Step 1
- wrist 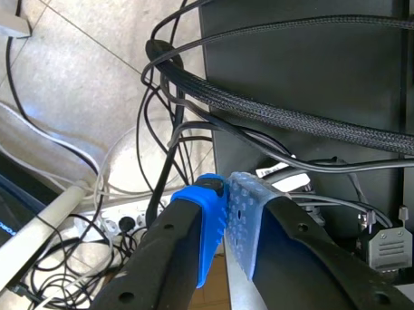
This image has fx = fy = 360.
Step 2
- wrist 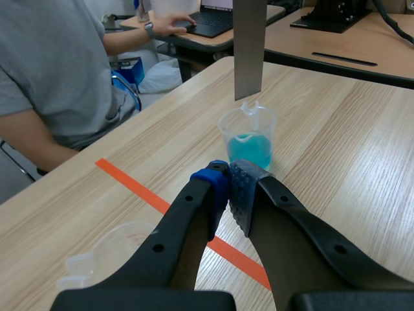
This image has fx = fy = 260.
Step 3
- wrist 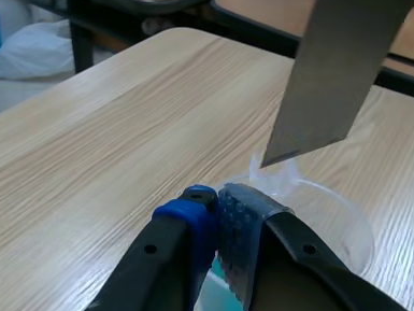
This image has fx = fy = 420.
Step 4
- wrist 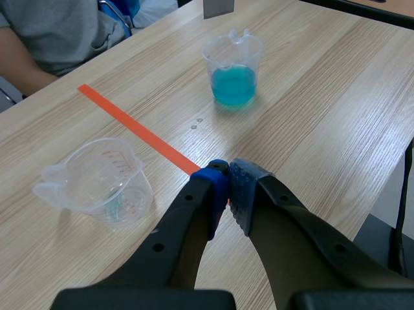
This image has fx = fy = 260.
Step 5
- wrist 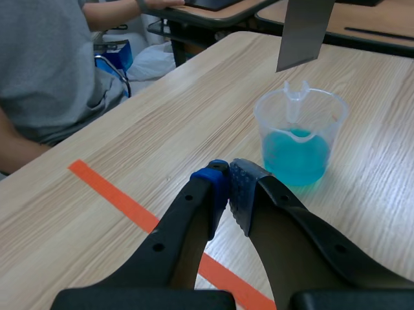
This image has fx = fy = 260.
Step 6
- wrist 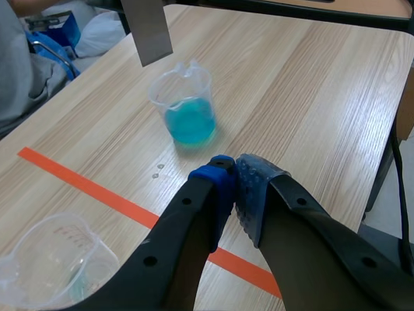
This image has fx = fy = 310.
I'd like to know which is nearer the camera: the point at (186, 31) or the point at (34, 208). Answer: point at (34, 208)
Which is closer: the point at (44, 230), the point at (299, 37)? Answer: point at (44, 230)
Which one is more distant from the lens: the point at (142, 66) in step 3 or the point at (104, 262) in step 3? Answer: point at (142, 66) in step 3
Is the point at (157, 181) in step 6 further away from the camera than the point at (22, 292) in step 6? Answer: Yes
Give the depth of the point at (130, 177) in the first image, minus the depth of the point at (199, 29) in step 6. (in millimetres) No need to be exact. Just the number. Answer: 107
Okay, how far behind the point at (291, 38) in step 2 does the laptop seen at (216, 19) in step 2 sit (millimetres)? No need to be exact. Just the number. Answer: 230
